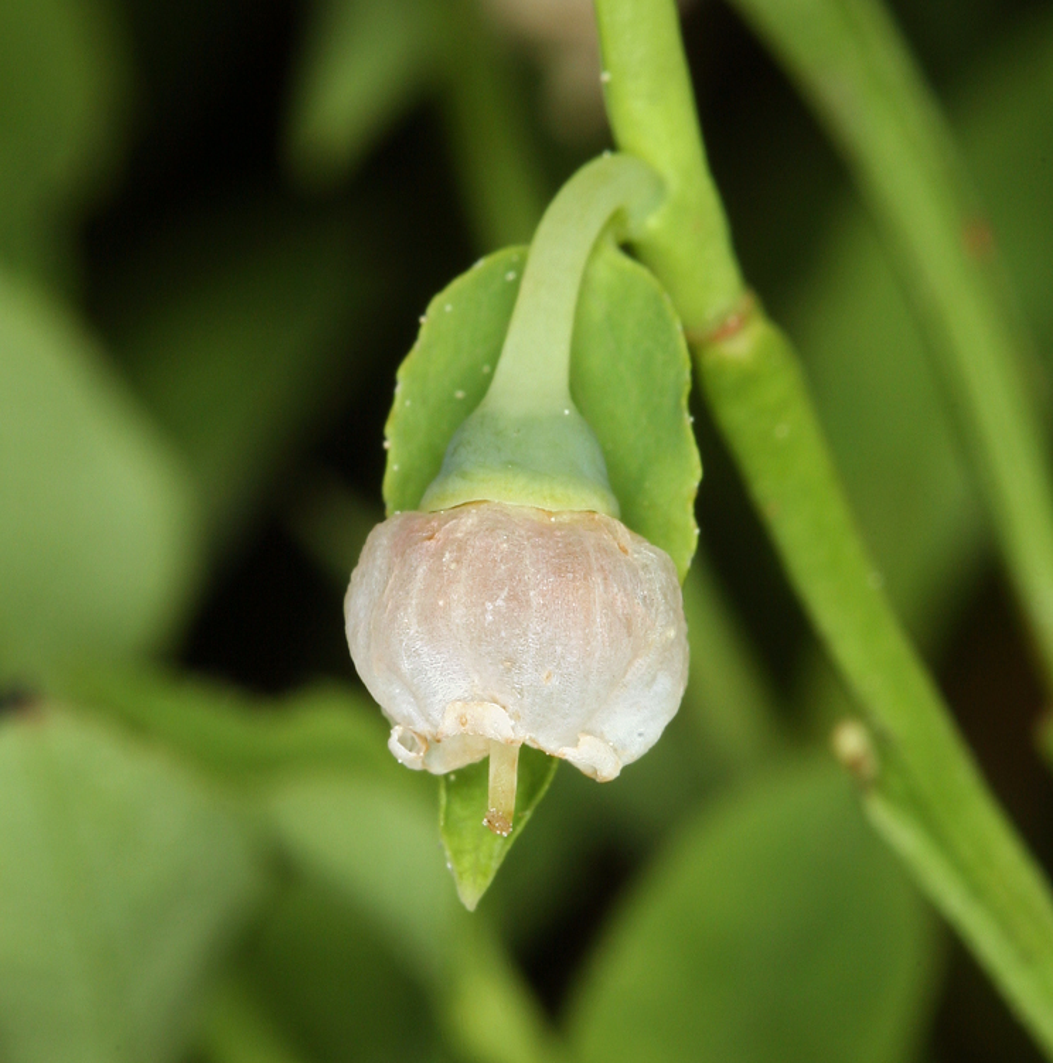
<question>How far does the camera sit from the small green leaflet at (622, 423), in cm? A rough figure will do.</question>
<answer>4 cm</answer>
